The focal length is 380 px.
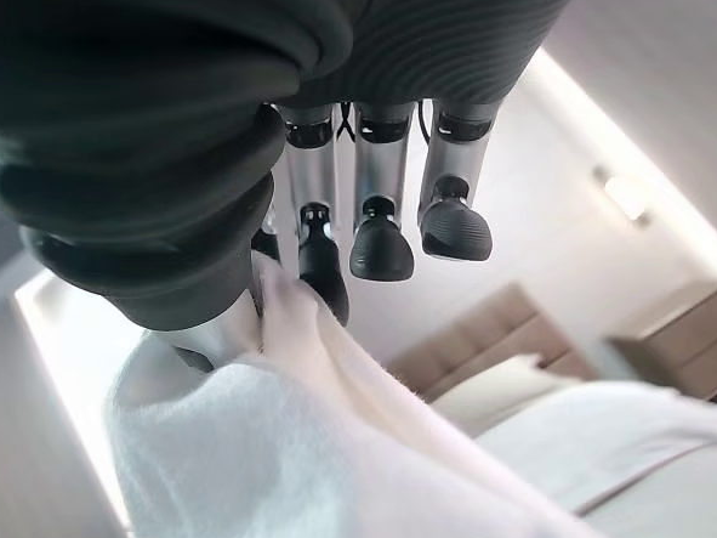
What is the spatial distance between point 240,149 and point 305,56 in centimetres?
1.8

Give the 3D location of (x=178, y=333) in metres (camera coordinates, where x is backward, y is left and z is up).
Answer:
(-0.094, 0.045, -0.016)

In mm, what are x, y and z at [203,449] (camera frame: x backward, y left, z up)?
(-93, 39, -46)

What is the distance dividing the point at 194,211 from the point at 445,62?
0.213ft

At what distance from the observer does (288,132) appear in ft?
0.458

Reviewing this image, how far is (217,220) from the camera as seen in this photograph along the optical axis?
74 mm

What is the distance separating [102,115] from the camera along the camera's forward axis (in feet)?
0.158

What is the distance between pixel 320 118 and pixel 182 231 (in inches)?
3.20

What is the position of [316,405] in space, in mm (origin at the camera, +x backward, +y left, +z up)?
(-94, 11, -34)

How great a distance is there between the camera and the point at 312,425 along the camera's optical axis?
91mm

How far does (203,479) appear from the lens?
0.091 metres

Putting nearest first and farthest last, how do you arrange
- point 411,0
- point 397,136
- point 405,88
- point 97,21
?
point 97,21 < point 411,0 < point 405,88 < point 397,136

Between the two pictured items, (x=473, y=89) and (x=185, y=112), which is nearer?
(x=185, y=112)

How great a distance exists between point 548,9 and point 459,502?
107mm

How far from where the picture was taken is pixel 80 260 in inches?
2.61

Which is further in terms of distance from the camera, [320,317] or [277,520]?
[320,317]

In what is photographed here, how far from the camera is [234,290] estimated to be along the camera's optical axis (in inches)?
3.46

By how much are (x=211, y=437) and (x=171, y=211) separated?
0.062m

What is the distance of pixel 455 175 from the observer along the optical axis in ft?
0.482

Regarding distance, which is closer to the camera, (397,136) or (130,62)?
(130,62)

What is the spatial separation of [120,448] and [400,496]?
0.072 m

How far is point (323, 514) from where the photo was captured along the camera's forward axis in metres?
0.082

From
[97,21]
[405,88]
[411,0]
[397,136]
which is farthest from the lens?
[397,136]
